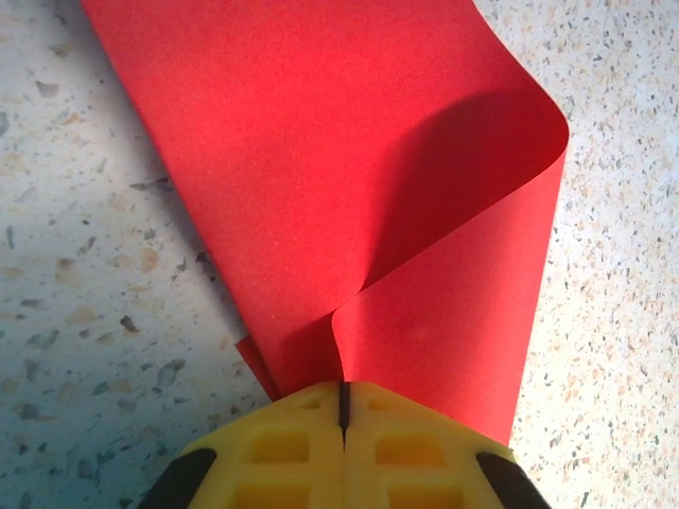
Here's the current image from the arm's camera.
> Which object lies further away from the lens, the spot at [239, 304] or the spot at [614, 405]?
The spot at [614, 405]
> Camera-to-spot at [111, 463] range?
0.074 m
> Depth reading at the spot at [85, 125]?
0.073 m
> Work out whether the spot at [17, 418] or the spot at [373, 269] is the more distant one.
The spot at [373, 269]
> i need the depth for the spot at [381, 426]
0.069 m
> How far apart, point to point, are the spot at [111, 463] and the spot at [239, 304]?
0.036 m
